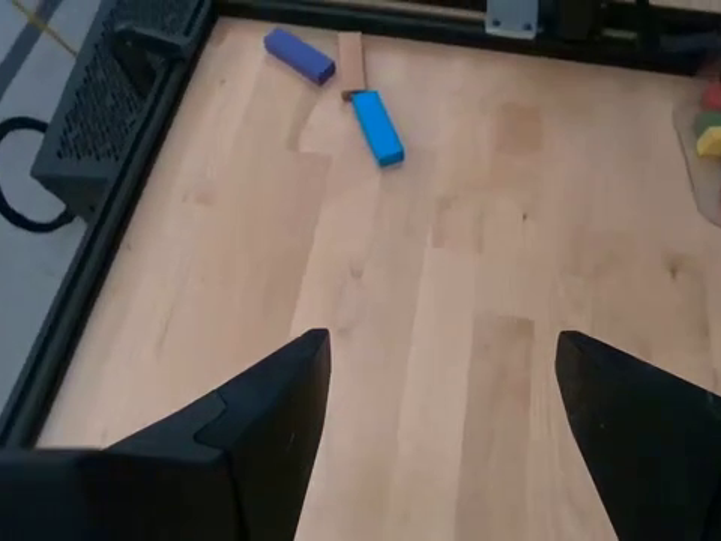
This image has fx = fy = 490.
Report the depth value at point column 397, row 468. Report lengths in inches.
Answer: Approx. 13.4 in
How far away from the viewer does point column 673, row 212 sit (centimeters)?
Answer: Approx. 40.9 cm
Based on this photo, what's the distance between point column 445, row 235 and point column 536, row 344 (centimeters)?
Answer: Approx. 11.8 cm
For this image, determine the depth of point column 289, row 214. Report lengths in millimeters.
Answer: Approx. 429 mm
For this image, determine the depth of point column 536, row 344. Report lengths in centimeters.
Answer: Approx. 37.0 cm
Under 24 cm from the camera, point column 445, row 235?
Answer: Nope
